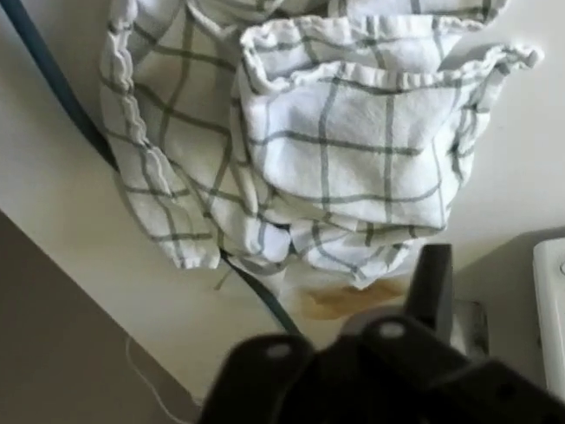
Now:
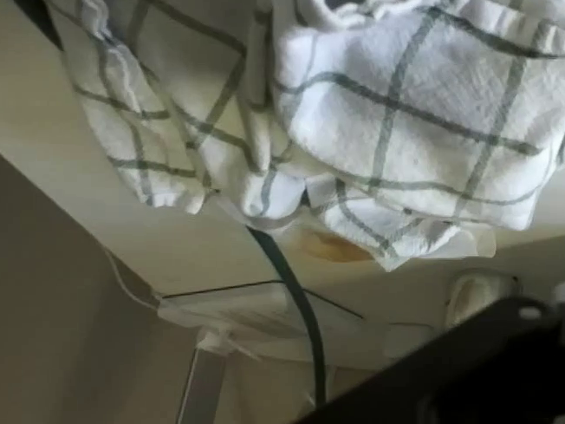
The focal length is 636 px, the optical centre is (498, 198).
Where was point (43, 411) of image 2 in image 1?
out of view
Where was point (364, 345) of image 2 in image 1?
hidden
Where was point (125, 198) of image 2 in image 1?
[162, 296]
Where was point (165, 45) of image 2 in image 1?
[181, 140]
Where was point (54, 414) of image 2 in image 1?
out of view
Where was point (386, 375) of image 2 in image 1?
on the gripper
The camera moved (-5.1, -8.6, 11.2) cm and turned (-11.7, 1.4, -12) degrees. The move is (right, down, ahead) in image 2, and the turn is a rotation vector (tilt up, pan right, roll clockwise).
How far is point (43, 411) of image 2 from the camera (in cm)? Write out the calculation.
Match in image 1: out of view, so can't triangulate
Depth by eye ≈ 73.9 cm
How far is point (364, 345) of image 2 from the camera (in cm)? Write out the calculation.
Match in image 1: hidden, so can't triangulate
Depth by eye ≈ 65.6 cm
